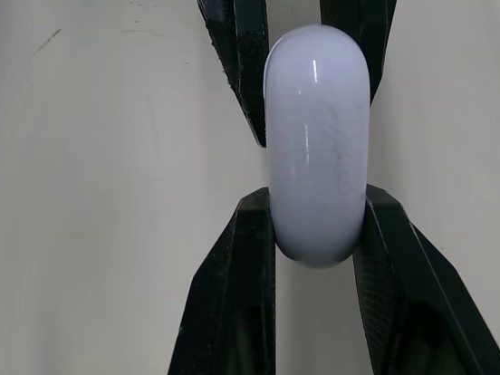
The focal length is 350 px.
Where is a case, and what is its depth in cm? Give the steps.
Position in the image: (316, 147)
Edge pixels: (317, 24), (317, 267)
Size in the image = 267 - 24 = 243 px
Actual size ≈ 5.1 cm
Depth = focal length · actual size / size in the image = 350 · 5.1 / 243 = 7.3 cm
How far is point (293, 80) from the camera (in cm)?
6.7
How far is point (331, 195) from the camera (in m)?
0.069
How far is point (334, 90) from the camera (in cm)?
6.6
